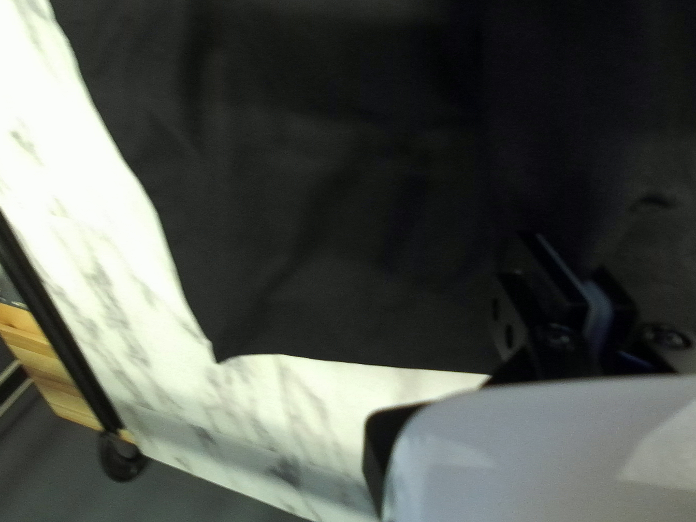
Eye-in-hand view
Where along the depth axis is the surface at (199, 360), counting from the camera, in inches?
21.1
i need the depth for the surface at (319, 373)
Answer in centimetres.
47.3
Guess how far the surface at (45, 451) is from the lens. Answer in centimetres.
87.7
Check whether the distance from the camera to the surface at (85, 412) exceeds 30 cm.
yes
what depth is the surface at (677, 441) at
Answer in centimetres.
7.0
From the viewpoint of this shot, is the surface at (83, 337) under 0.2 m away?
no
